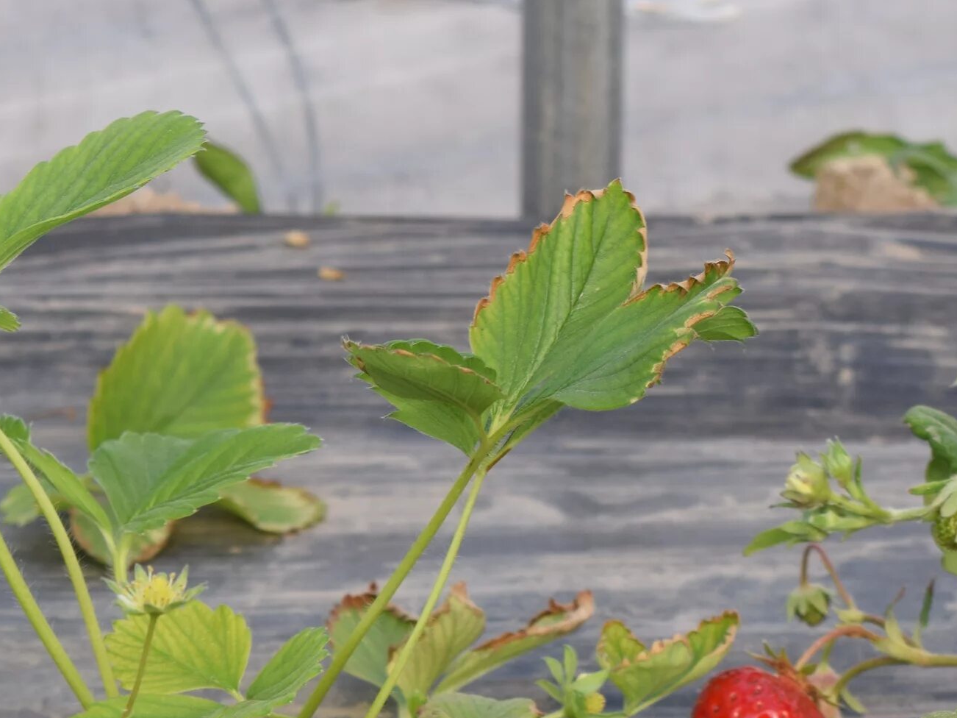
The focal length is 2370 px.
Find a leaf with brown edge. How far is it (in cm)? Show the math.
Location: (593, 312)
Opposite edges: (474, 354), (730, 259)
Size in the image = √((730 - 474)² + (354 - 259)²) = 273 px
Physical size ≈ 5.1 cm
Depth = focal length × physical size / size in the image = 2370 × 5.1 / 273 = 44.3 cm
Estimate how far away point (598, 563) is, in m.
0.665
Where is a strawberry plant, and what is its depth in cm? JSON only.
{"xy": [201, 641], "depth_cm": 45.1}
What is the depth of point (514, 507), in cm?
70.2
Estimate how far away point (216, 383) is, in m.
0.638
